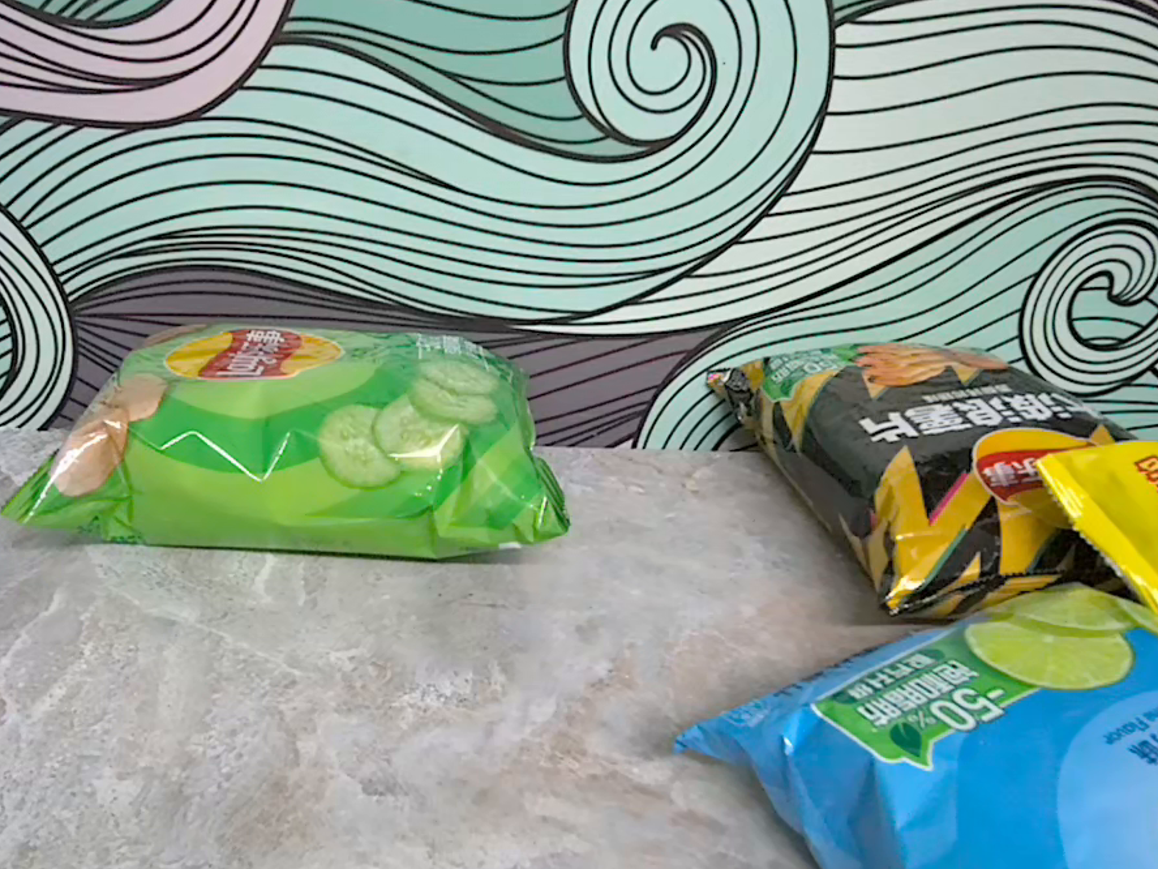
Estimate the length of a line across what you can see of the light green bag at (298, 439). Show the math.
True size ≈ 17.6 cm
Endpoints: (76, 428), (532, 452)
Apparent size = sqrt((532 - 76)^2 + (452 - 428)^2) = 457 px
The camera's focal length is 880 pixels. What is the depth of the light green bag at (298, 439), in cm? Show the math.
Depth = focal length * true size / apparent size = 880 * 17.6 / 457 = 33.9 cm
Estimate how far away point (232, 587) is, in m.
0.359
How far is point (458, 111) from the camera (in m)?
0.450
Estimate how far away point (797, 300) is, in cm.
50.7
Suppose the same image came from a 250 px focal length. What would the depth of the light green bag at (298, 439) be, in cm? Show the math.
Depth = focal length * true size / apparent size = 250 * 17.6 / 457 = 9.6 cm
